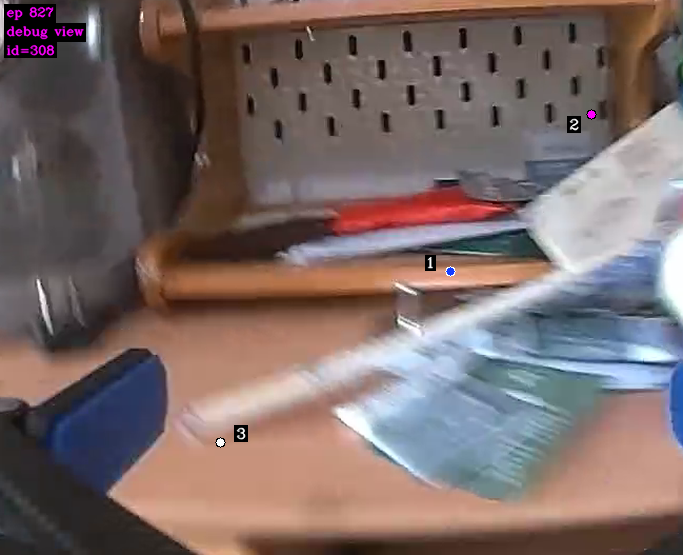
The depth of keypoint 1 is 384mm.
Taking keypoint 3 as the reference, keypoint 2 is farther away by 249mm.
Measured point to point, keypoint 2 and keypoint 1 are 230mm apart.
